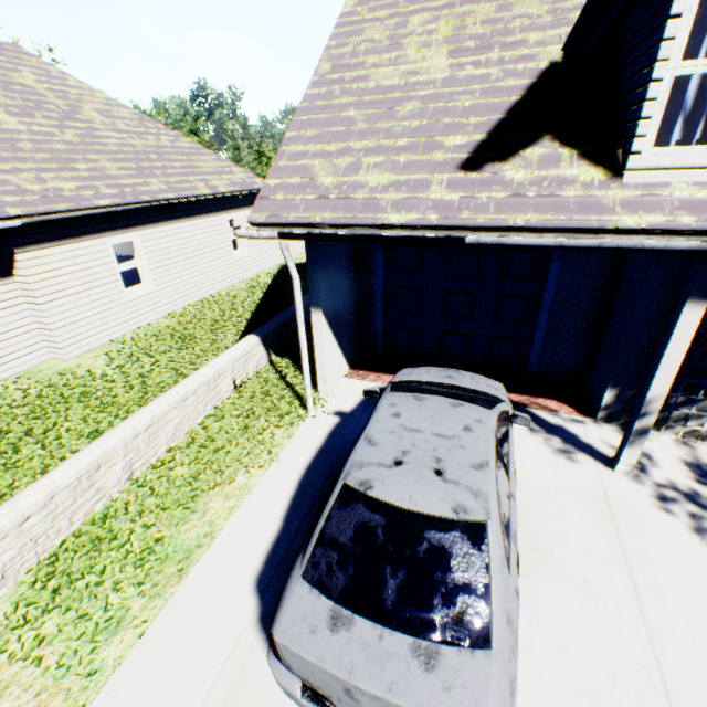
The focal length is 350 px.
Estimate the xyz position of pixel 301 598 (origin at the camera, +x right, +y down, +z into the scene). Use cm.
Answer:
(-41, 190, 275)

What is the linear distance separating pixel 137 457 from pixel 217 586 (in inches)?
98.0

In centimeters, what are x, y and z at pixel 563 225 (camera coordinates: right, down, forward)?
(228, -138, 383)

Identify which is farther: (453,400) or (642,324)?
(642,324)

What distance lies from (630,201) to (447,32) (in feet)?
14.5

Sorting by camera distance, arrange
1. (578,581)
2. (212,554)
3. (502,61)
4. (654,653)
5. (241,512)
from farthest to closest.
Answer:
1. (502,61)
2. (241,512)
3. (212,554)
4. (578,581)
5. (654,653)

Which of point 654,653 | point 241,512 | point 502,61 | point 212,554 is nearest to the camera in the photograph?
point 654,653

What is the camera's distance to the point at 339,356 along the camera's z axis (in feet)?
24.4

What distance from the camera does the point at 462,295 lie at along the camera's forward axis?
7.34 m

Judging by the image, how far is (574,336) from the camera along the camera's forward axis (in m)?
6.89

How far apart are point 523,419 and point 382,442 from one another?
2087 millimetres

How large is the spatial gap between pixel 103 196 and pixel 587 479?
12280mm

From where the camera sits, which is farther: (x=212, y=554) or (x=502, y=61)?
(x=502, y=61)

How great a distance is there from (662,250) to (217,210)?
524 inches

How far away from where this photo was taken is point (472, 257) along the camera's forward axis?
6.95 meters

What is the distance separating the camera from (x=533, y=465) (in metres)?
5.36

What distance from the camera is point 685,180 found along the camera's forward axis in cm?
368

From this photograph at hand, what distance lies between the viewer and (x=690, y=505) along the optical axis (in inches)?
183

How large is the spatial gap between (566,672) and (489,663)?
155cm

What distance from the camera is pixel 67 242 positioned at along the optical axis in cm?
862

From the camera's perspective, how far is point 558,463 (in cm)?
538

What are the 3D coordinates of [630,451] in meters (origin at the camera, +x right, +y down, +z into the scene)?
(3.89, 1.38, 4.97)

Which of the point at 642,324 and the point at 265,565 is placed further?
the point at 642,324
